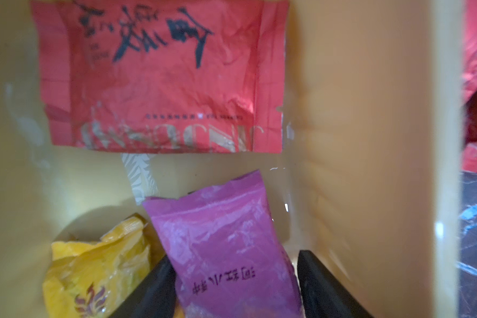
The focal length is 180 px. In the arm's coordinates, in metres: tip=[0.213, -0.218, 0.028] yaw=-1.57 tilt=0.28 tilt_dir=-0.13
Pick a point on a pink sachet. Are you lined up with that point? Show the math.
Pink sachet: pixel (236, 279)
Where the gripper would land: (237, 258)
Error right in the image ≈ -0.001 m
Error up in the image ≈ 0.006 m (measured in the arm's xy plane; from this camera angle, the point appears below the landing spot)
Image right, in the arm's axes = (cos(yaw), sin(yaw)) = (cos(-1.57), sin(-1.57)) = (0.001, -1.000)
Image up, in the arm's axes = (-sin(yaw), cos(yaw)) = (1.000, 0.001)
Move = error right × image right + error up × image up = -0.001 × (0.001, -1.000) + 0.006 × (1.000, 0.001) = (0.006, 0.001) m
New position = tip + move = (0.213, -0.218) + (0.006, 0.001) = (0.219, -0.217) m
Distance to move = √(0.006² + 0.001²) = 0.006 m
Lined up (within 0.02 m)? 0.006 < 0.02, so yes
